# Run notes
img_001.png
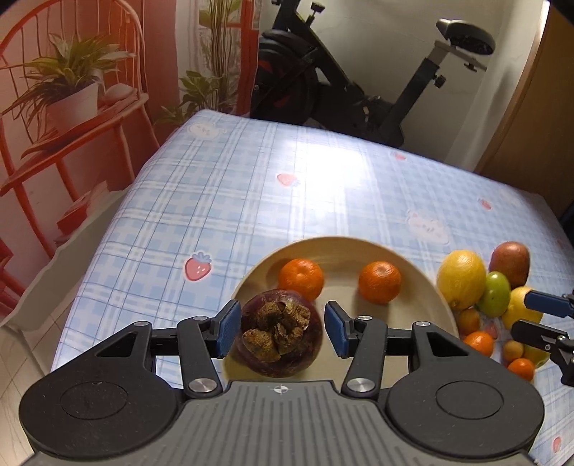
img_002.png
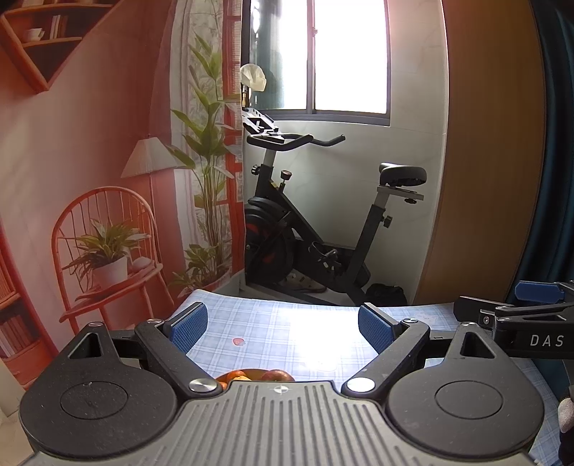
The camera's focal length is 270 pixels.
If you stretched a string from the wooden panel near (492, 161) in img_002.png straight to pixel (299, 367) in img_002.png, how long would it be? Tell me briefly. The distance is about 0.723 meters.
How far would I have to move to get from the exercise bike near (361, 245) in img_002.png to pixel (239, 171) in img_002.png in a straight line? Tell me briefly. It's about 0.654 meters.
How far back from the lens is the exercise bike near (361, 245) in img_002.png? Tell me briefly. Around 1.178 meters.
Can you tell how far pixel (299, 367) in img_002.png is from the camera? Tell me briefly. It's 0.501 meters away.
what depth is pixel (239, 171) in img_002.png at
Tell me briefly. About 1.212 meters.
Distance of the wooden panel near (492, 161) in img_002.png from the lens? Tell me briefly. Roughly 0.549 meters.
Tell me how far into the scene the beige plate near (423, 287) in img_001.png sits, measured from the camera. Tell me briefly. Roughly 0.218 meters from the viewpoint.
